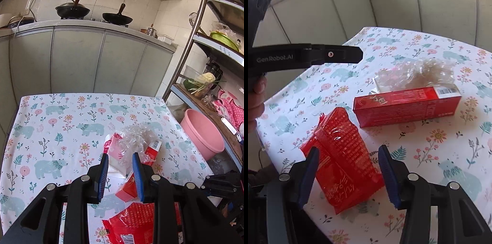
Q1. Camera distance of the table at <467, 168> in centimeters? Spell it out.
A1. fourteen centimetres

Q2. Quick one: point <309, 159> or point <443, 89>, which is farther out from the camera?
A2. point <443, 89>

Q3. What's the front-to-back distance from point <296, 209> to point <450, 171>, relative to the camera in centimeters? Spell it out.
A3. nine centimetres

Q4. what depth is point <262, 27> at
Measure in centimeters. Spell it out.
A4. forty-one centimetres

